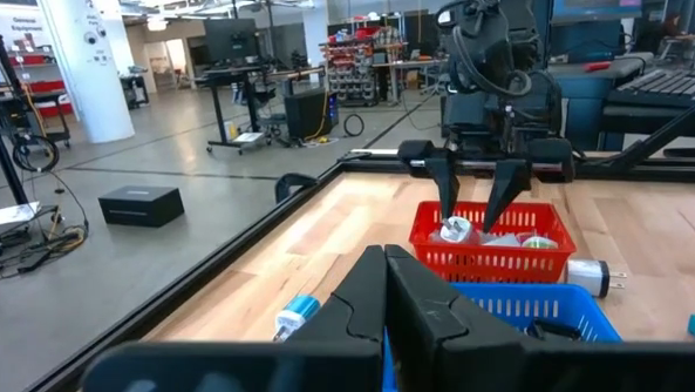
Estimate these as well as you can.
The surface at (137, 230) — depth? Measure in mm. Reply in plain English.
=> Along the camera's viewing axis, the surface at (137, 230) is 2690 millimeters out.
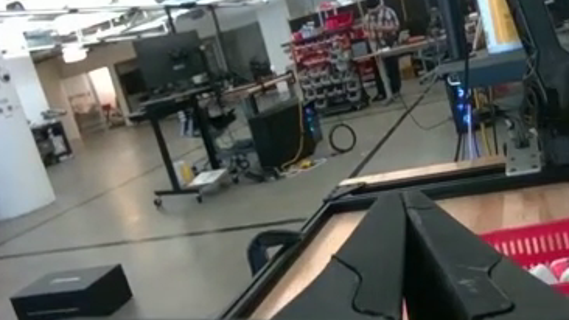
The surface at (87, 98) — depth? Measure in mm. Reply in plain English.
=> Along the camera's viewing axis, the surface at (87, 98) is 5962 millimeters out.
